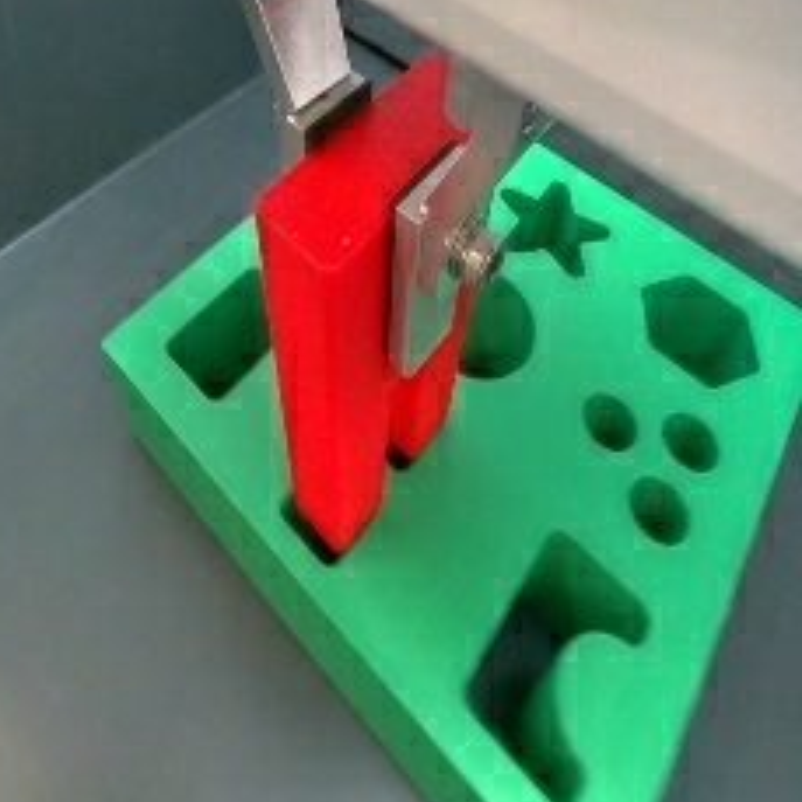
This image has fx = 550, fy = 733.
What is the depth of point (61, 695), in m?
0.208
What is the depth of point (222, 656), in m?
0.217
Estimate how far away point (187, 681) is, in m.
0.212
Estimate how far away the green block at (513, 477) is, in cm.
22.8
